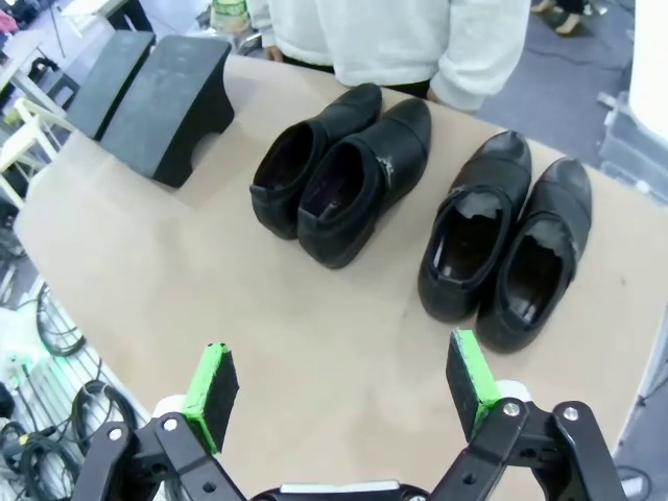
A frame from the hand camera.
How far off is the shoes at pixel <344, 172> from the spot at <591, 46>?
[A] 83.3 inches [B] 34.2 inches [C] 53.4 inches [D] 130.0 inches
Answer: A
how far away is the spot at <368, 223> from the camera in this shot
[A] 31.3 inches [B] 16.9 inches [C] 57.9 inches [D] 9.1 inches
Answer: B
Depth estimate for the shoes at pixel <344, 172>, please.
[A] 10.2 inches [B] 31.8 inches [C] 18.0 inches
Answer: C
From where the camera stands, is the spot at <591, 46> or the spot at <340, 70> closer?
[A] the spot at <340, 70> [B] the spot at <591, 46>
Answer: A
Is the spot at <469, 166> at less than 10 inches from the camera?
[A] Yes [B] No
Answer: B
